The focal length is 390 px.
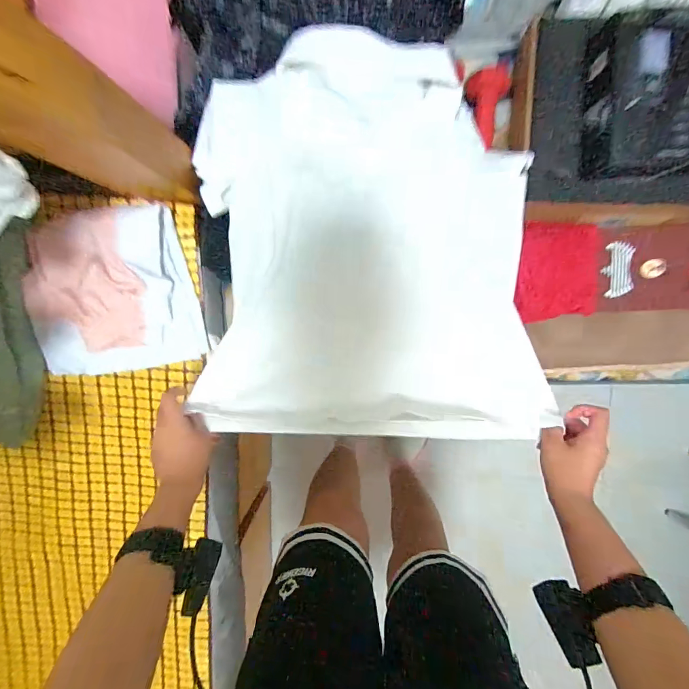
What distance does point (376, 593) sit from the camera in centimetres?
59.8

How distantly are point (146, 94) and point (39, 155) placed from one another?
35.9 centimetres

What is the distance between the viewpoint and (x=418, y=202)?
59.7 cm

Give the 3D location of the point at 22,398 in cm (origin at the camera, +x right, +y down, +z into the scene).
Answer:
(-56.2, 9.4, 68.8)

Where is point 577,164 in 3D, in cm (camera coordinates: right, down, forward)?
(32.3, -25.0, 54.7)

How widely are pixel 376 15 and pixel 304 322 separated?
40.9 cm

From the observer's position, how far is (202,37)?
544 millimetres

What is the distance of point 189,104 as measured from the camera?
59.6cm

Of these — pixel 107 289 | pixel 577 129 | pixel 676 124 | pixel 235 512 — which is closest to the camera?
pixel 676 124

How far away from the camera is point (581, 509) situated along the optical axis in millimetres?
418

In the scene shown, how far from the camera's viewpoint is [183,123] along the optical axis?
1.983 ft

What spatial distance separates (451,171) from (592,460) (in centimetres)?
43.4

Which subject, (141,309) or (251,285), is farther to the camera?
(141,309)

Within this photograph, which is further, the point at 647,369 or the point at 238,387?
the point at 647,369

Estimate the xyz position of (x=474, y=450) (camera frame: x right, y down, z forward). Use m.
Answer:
(0.313, 0.256, 0.947)

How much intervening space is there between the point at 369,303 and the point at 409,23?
37.8 cm

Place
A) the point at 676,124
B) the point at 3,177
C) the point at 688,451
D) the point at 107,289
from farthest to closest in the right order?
the point at 688,451
the point at 107,289
the point at 676,124
the point at 3,177

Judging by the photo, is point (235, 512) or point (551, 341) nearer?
point (551, 341)

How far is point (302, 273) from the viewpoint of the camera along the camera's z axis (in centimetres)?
56.0

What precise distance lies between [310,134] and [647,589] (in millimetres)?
648

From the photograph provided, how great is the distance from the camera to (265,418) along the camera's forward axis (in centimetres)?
54.0

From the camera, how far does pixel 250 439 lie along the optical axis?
2.775 feet

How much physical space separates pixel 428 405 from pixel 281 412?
20.0 centimetres
